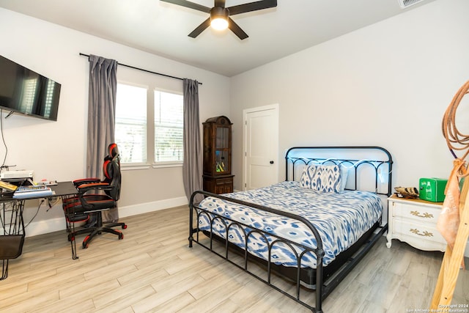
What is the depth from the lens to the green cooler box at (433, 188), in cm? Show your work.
Edge pixels: (418, 189), (445, 189)
Physical size parallel to the image plane ≈ 29.1 cm
Apparent size = 445 - 418 = 27 px
Focal length ≈ 210 px
Depth = focal length · physical size / apparent size = 210 · 29.1 / 27 = 226.3 cm
